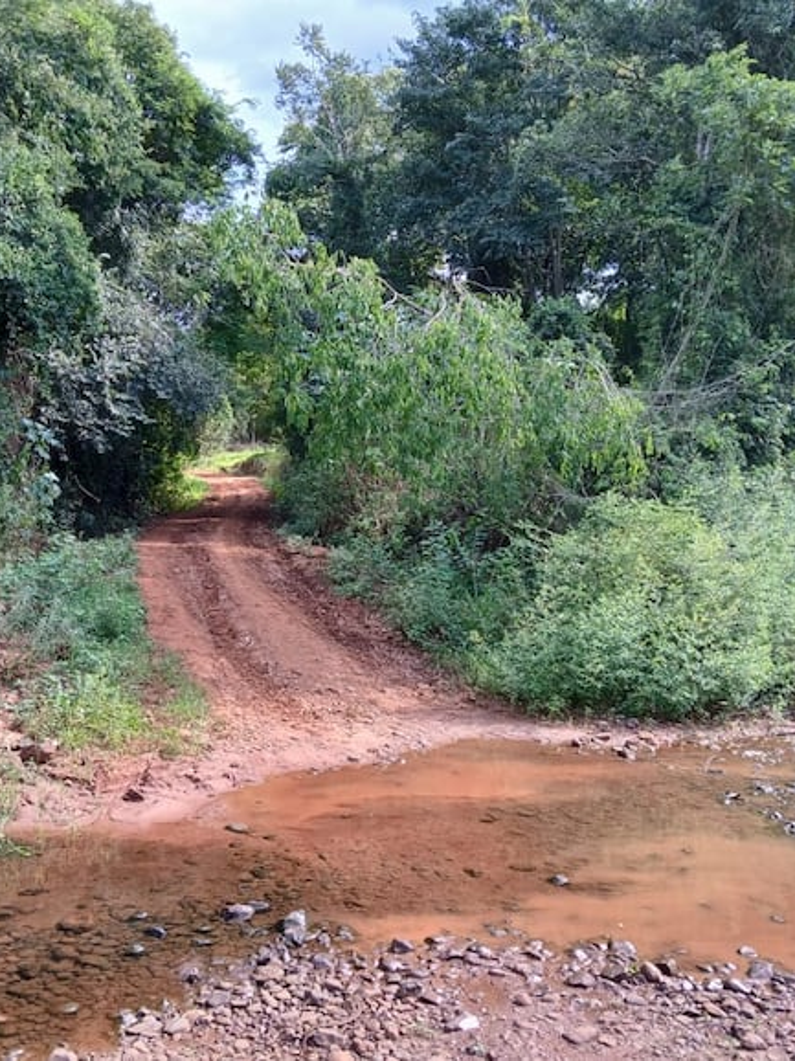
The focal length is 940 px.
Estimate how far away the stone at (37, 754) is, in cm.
695.3
